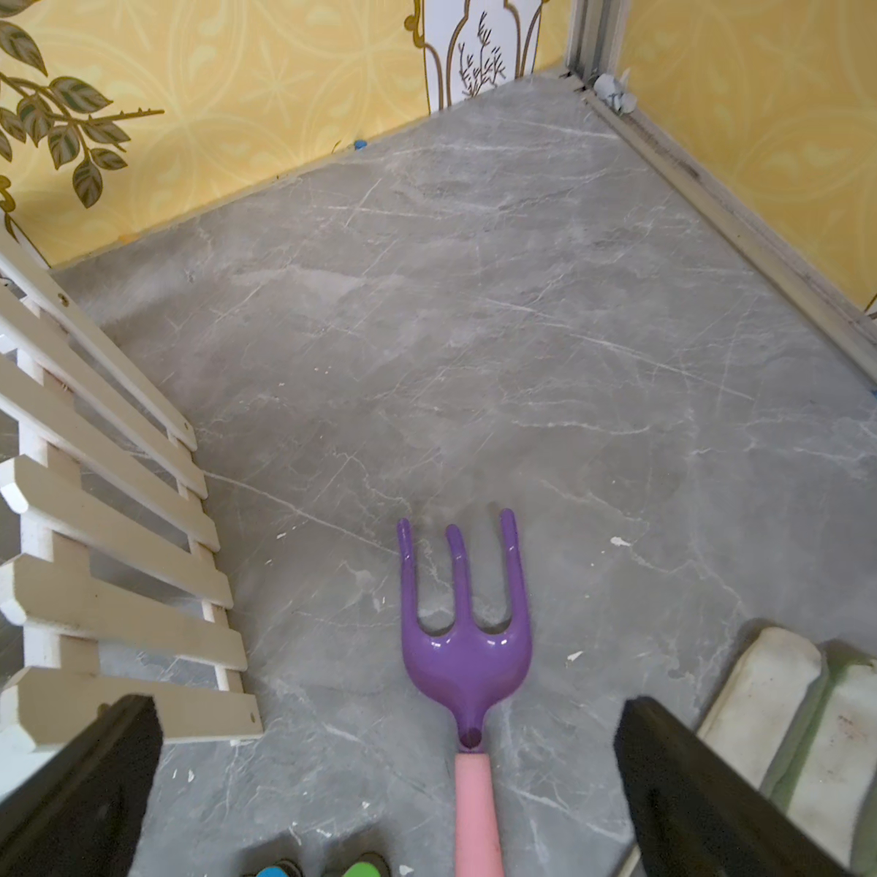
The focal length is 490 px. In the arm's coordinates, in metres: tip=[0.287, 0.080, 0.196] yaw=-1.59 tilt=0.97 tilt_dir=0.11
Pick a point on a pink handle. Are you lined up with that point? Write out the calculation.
Pink handle: pixel (476, 824)
Where the gripper would land if lowered vertically: (443, 726)
Offset right in the image ~ 0.015 m
Offset up in the image ~ -0.037 m
Image right, in the arm's axes = (cos(yaw), sin(yaw)) = (cos(-1.59), sin(-1.59)) = (-0.019, -1.000)
Image up, in the arm's axes = (-sin(yaw), cos(yaw)) = (1.000, -0.019)
Move = offset right * image right + offset up * image up = 0.015 * (-0.019, -1.000) + (-0.037) * (1.000, -0.019) = (-0.037, -0.014) m
Goal = tip + move = (0.287, 0.080) + (-0.037, -0.014) = (0.250, 0.066) m
Length of the move = sqrt((-0.037)**2 + (-0.014)**2) = 0.040 m
Lined up (within 0.02 m)? 0.040 >= 0.02, so no
